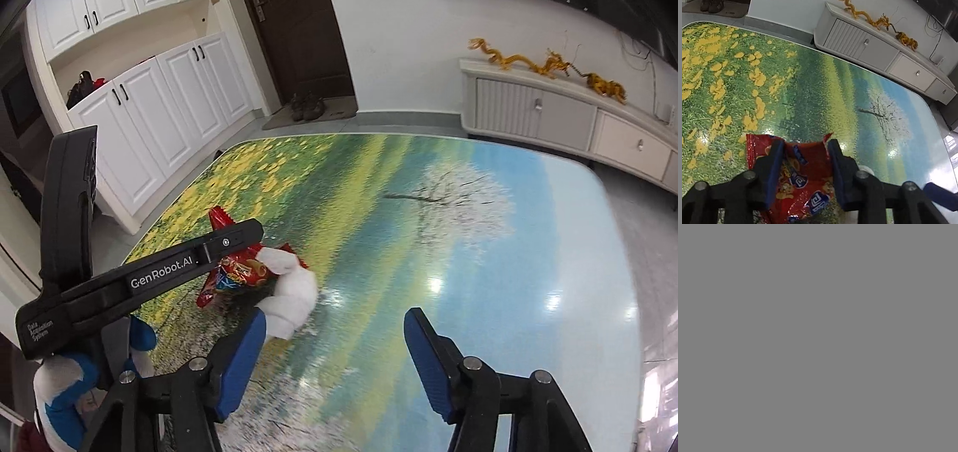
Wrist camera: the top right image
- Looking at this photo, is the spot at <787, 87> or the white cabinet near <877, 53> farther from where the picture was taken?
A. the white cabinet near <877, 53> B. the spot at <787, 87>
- A
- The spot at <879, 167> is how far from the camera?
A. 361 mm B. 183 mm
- B
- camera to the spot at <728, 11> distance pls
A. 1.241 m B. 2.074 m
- A
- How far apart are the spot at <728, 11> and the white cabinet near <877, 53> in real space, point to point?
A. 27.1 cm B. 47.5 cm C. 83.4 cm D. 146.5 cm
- D
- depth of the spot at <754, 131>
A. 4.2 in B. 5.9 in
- B
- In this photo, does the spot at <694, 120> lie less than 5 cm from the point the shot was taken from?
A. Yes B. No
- B
